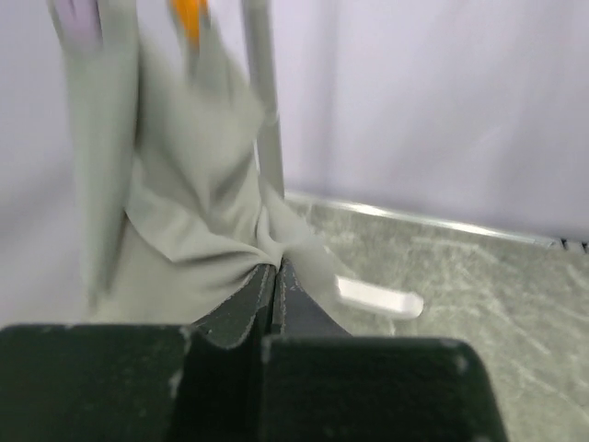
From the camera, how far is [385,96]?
54.2cm

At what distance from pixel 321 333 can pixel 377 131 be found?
0.550 metres

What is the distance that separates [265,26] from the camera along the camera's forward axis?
270 mm

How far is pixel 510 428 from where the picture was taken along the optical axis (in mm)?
366

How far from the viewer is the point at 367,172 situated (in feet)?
2.089

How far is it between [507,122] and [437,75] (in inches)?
4.87

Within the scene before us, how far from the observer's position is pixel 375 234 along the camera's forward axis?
577mm

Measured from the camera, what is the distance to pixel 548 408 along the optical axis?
1.245 feet

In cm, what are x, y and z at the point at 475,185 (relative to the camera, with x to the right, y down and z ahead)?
(30.1, -6.2, 59.2)

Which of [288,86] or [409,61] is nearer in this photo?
[409,61]

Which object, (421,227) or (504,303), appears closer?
(504,303)

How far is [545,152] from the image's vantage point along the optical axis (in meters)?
0.525

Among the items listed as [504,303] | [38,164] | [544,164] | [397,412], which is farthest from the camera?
[544,164]

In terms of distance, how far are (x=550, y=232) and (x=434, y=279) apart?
263 mm

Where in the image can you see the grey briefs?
(175, 212)

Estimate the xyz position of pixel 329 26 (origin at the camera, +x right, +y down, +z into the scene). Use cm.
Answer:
(5.1, -27.6, 50.2)

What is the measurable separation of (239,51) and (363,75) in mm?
198

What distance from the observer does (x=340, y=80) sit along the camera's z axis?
0.546 meters
